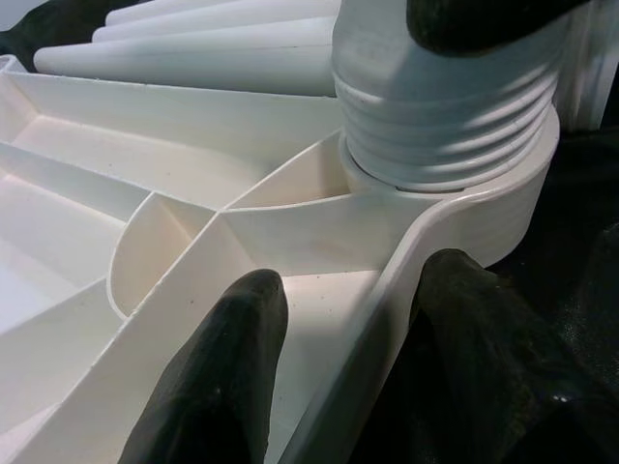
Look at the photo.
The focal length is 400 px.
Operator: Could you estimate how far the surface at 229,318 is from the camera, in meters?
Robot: 0.072 meters
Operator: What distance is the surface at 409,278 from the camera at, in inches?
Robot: 3.8 inches
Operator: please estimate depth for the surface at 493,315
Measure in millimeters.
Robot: 68 millimeters
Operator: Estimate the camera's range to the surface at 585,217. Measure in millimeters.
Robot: 126 millimeters
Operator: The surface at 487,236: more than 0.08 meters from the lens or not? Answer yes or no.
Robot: yes
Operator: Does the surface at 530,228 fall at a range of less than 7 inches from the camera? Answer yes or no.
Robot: yes
